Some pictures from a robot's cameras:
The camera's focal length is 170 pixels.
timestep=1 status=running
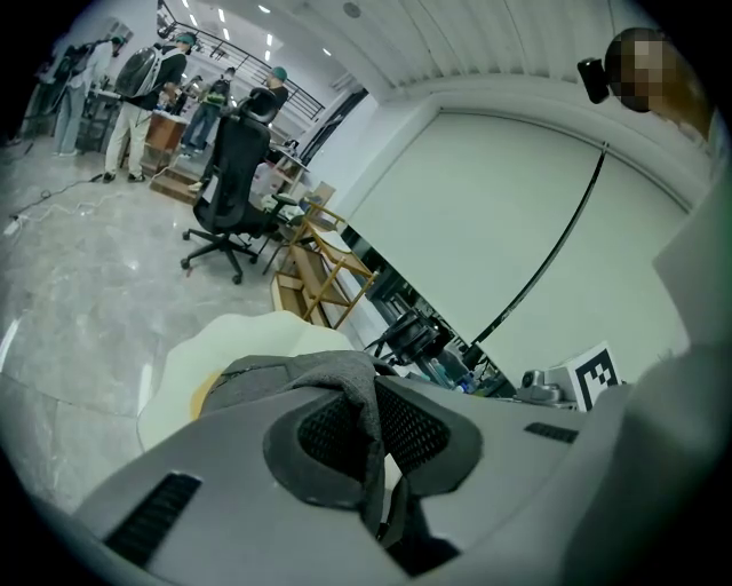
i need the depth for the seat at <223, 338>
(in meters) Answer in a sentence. The camera sees the seat at <223, 338> at a depth of 0.53 m.
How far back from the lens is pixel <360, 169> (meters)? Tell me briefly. Pixel <360, 169> sits 1.62 m from the camera.
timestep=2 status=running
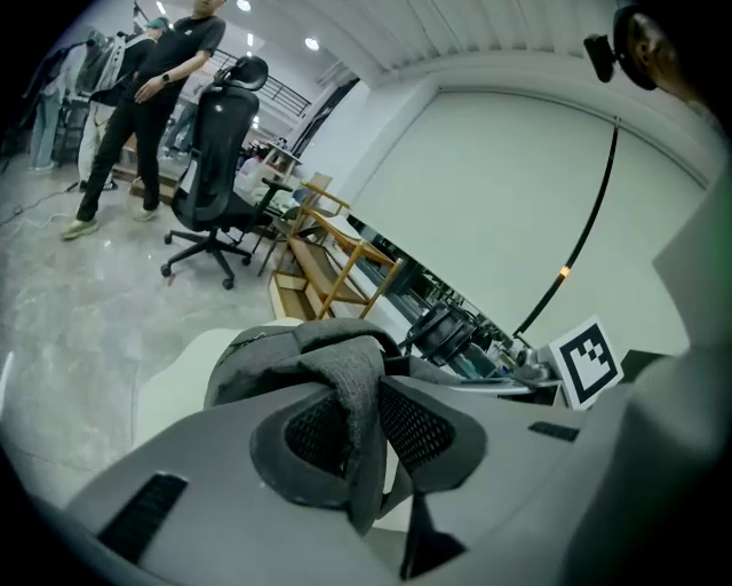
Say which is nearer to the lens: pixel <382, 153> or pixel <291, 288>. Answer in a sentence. Out of pixel <382, 153> and pixel <291, 288>, closest to the camera is pixel <291, 288>.
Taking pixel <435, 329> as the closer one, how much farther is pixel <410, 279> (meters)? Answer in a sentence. Behind pixel <435, 329>, at a greater camera distance, sits pixel <410, 279>, by 0.46 m.
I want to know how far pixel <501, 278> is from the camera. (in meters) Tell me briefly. The distance from the camera to pixel <501, 278> is 0.75 m.
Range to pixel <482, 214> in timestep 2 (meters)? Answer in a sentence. The distance from the camera to pixel <482, 214> in timestep 2 is 0.84 m.
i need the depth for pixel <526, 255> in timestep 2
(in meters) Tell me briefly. The depth of pixel <526, 255> in timestep 2 is 0.67 m.
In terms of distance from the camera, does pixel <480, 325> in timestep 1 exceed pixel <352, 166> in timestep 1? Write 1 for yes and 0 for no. 0
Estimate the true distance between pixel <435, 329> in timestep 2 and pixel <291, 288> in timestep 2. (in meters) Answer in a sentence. A string stretched from pixel <435, 329> in timestep 2 to pixel <291, 288> in timestep 2 would measure 1.02 m.
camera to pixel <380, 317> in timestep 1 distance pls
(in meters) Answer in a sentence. Pixel <380, 317> in timestep 1 lies at roughly 1.35 m from the camera.
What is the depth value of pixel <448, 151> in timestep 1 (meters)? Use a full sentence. The camera's distance to pixel <448, 151> in timestep 1 comes out to 1.20 m.
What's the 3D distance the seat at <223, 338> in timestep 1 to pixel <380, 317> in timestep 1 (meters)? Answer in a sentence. distance from the seat at <223, 338> in timestep 1 to pixel <380, 317> in timestep 1 is roughly 1.04 m
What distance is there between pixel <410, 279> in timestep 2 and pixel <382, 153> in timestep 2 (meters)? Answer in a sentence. The actual distance between pixel <410, 279> in timestep 2 and pixel <382, 153> in timestep 2 is close to 1.27 m.
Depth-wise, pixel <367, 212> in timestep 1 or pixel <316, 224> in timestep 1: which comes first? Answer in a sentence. Weighing pixel <367, 212> in timestep 1 against pixel <316, 224> in timestep 1 for camera distance, the nearer is pixel <316, 224> in timestep 1.
